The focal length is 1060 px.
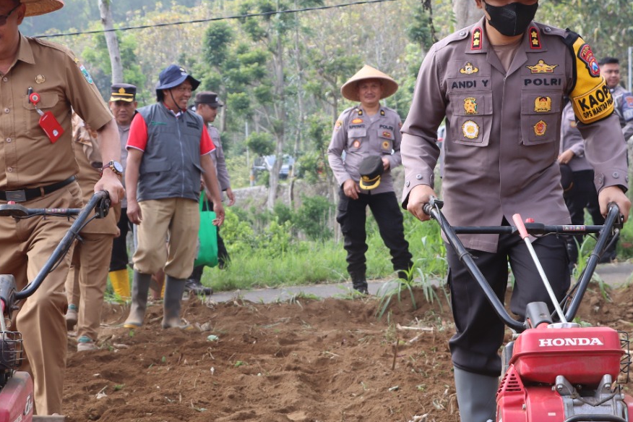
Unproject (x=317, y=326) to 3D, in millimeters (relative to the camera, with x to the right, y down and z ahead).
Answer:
(9, 909, 8378)

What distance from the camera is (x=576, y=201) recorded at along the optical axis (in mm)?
9624

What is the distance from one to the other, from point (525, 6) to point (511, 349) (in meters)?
1.31

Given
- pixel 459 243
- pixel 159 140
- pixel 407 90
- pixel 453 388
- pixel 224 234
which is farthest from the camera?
pixel 407 90

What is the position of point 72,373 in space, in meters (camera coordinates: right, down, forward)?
(-1.48, 0.99, 6.45)

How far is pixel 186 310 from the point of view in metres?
9.32

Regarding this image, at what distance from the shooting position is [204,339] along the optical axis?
299 inches

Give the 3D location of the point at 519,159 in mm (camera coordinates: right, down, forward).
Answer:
(749, -189, 3903)

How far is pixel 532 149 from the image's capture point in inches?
153

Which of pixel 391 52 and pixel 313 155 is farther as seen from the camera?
pixel 391 52

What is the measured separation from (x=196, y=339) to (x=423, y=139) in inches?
154

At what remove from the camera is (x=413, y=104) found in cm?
419

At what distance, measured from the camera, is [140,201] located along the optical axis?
26.4ft

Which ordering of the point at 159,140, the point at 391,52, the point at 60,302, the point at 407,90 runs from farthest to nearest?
the point at 391,52
the point at 407,90
the point at 159,140
the point at 60,302

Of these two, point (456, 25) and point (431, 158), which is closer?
point (431, 158)

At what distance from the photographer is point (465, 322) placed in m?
3.94

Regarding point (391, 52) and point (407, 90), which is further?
point (391, 52)

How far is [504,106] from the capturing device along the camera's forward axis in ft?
12.8

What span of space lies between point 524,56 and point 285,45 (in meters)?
26.6

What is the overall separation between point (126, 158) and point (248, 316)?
1682 millimetres

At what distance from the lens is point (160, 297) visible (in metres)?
9.93

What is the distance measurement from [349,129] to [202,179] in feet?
4.51

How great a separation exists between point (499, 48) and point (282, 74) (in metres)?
22.3
